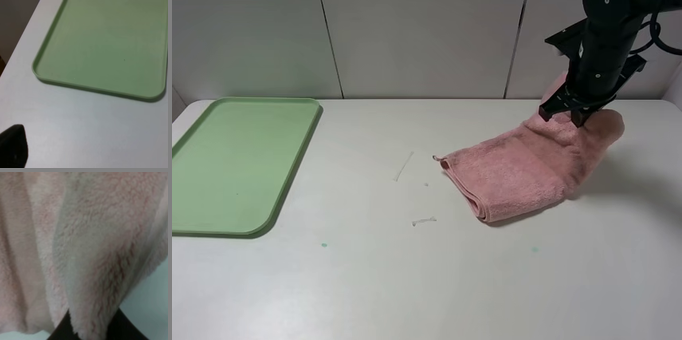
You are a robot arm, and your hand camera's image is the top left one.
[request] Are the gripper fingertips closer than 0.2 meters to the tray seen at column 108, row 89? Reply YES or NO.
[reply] NO
